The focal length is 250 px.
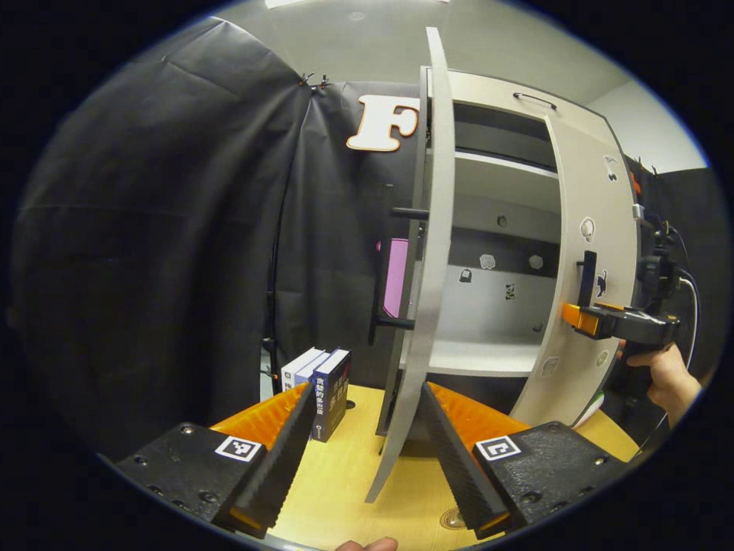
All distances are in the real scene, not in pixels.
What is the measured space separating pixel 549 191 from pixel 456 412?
60.1 cm

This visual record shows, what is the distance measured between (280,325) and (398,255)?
44.4 cm

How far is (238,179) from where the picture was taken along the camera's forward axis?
53.0 centimetres

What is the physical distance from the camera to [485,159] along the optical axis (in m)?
0.397

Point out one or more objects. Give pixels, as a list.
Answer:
- table (339, 474)

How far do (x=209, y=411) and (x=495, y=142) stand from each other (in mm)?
1306

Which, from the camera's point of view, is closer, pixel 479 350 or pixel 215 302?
pixel 479 350

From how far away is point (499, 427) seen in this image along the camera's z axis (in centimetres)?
7.8

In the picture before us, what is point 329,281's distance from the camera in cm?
73.6

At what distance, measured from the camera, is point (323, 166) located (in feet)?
2.288

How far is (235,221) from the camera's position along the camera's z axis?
1.856ft

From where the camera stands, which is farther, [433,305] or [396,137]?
[396,137]

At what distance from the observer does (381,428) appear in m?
0.447

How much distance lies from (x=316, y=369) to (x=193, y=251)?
1.360ft

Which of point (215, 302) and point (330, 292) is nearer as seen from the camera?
point (215, 302)

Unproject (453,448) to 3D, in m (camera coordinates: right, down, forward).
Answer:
(0.035, 0.079, 0.070)

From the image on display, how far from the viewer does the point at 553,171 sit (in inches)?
21.78

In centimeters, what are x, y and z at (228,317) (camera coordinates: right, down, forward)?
(-39.6, 13.4, 61.3)
